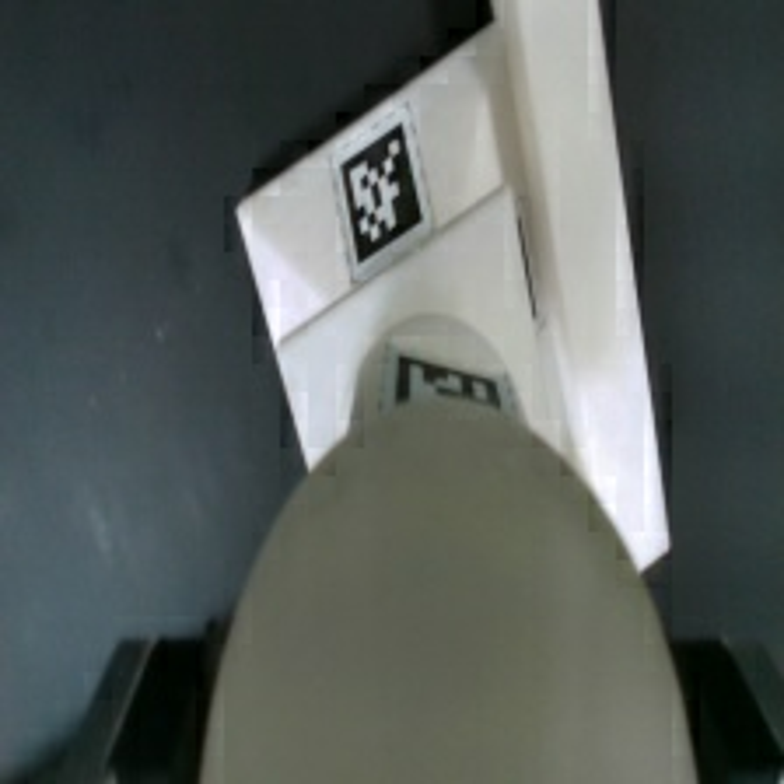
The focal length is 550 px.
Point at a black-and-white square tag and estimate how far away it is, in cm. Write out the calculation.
Location: (386, 211)
Opposite edges: (341, 200), (420, 185)
Size in pixels = √((420 − 341)² + (200 − 185)²) = 80 px
True size ≈ 2.3 cm
Distance = focal length × true size / size in pixels = 550 × 2.3 / 80 = 15.8 cm
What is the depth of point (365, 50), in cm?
17.1
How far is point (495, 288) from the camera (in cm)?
12.1
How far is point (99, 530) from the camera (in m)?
0.196
